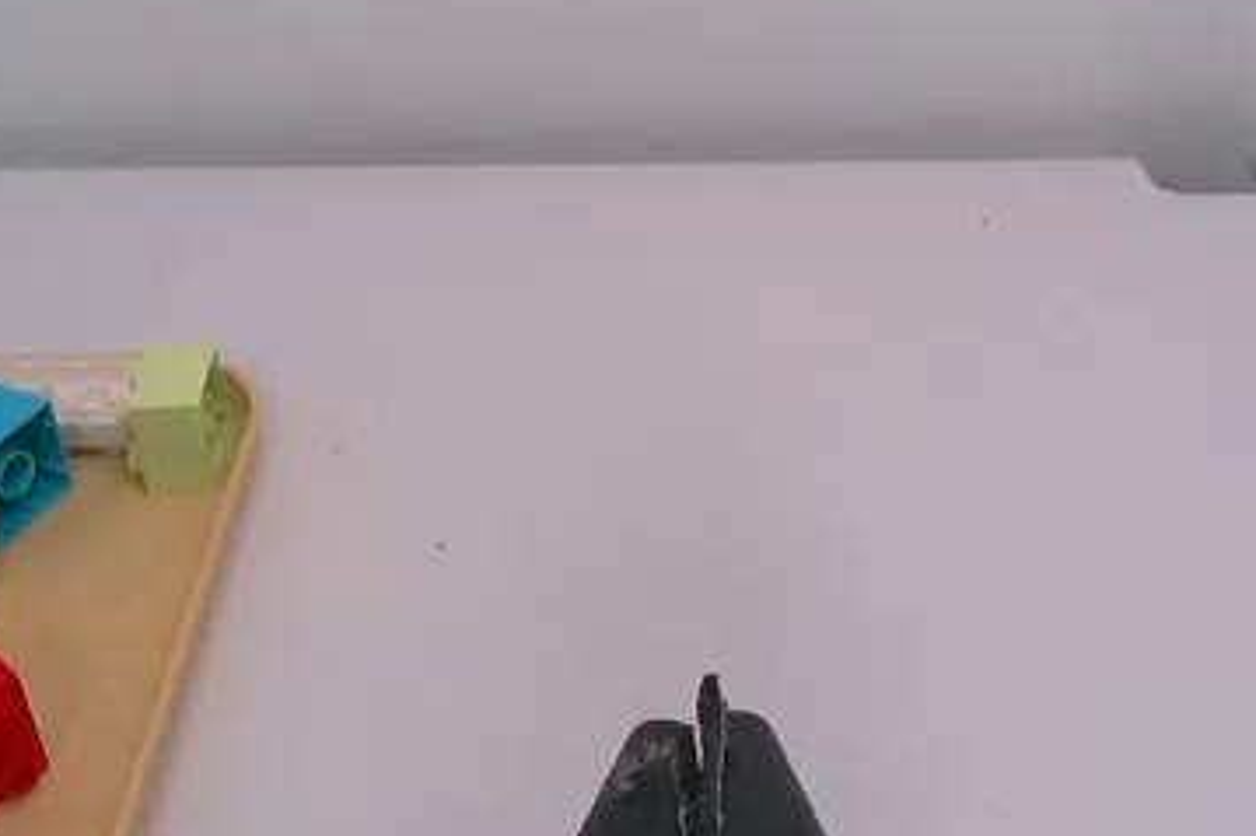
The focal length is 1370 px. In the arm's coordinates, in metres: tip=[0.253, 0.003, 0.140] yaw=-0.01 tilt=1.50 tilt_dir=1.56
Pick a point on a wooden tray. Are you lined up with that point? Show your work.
Wooden tray: pixel (106, 659)
Spot straight below the gripper: below the picture
Error right in the picture ≈ -0.143 m
Error up in the picture ≈ 0.183 m
Picture right, in the arm's axes = (cos(yaw), sin(yaw)) = (cos(-0.01), sin(-0.01)) = (1.000, -0.010)
Picture up, in the arm's axes = (-sin(yaw), cos(yaw)) = (0.010, 1.000)
Move = error right · picture right + error up · picture up = -0.143 · (1.000, -0.010) + 0.183 · (0.010, 1.000) = (-0.141, 0.184) m
Target = tip + move = (0.253, 0.003) + (-0.141, 0.184) = (0.112, 0.187) m
Length of the move = √((-0.141)² + 0.184²) = 0.232 m
Lined up (within 0.02 m)? 0.232 ≥ 0.02, so no
